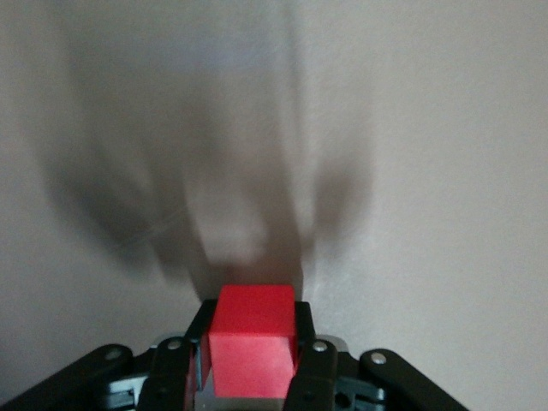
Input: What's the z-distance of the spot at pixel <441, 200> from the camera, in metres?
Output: Estimated at 0.149 metres.
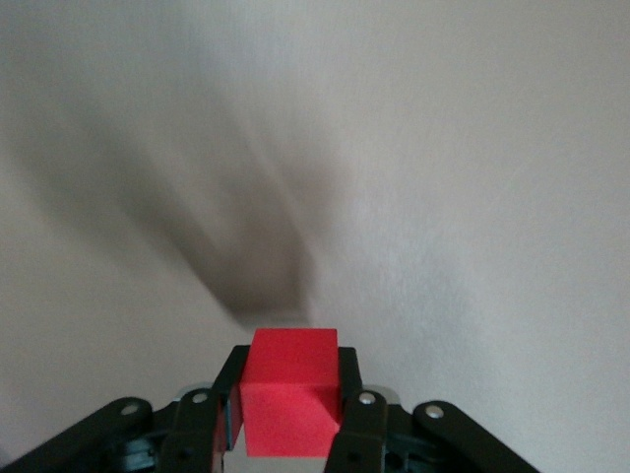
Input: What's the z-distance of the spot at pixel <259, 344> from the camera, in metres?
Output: Estimated at 0.144 metres.
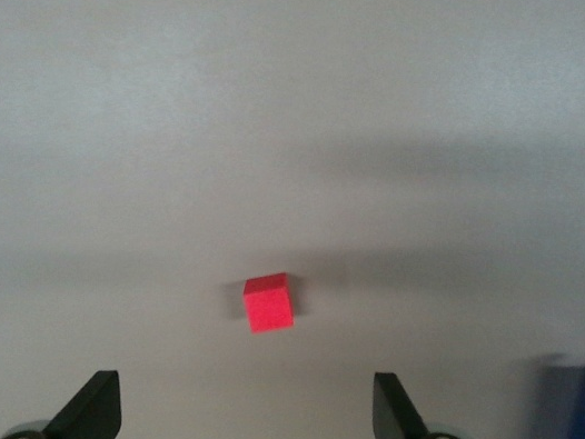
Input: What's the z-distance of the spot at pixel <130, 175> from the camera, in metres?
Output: Estimated at 0.323 metres.
